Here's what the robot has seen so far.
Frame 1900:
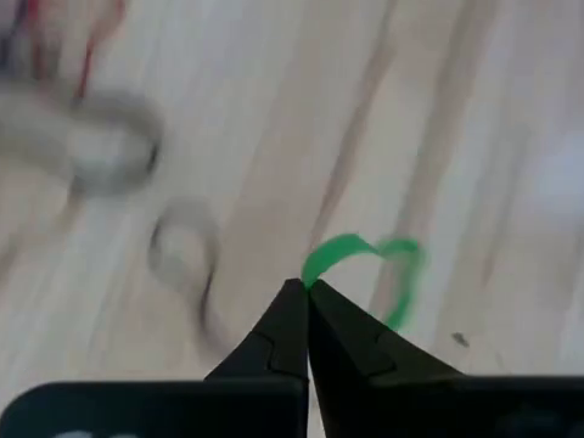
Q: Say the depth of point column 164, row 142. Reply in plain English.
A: Its depth is about 21.0 centimetres.
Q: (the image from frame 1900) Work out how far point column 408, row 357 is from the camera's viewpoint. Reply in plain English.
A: I'd estimate 6.5 centimetres.
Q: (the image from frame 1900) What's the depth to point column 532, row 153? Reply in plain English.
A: It's 28.1 centimetres away.
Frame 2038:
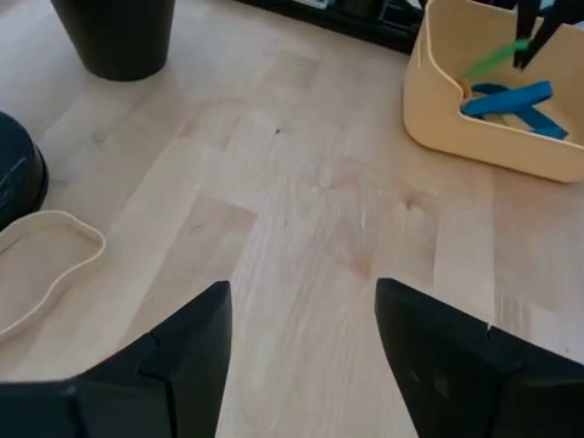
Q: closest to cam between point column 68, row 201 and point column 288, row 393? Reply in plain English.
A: Point column 288, row 393 is closest.
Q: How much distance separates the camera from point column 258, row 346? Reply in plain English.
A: 24.7 centimetres from the camera.
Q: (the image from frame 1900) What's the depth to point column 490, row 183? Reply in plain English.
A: About 26.9 centimetres from the camera.
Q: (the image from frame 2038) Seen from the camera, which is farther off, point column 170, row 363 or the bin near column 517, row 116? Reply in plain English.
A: the bin near column 517, row 116
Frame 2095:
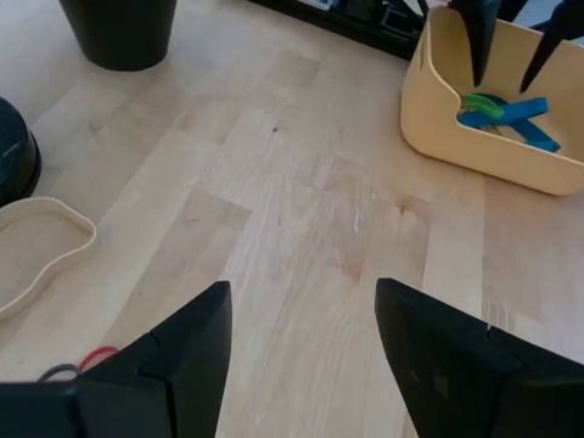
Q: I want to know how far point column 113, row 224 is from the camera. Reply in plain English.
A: Roughly 26.9 centimetres.
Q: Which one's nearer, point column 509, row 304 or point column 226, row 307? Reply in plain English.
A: The closer one is point column 226, row 307.
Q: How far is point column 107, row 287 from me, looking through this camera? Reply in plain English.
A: Somewhere near 24.4 centimetres.
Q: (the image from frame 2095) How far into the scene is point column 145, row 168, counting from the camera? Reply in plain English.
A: Roughly 30.1 centimetres from the viewpoint.
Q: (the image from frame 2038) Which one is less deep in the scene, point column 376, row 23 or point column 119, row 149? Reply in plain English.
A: Closer: point column 119, row 149
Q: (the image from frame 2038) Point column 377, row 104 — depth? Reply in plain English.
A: The camera is 40.8 centimetres from point column 377, row 104.
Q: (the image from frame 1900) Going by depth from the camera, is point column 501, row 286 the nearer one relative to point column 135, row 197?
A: No.
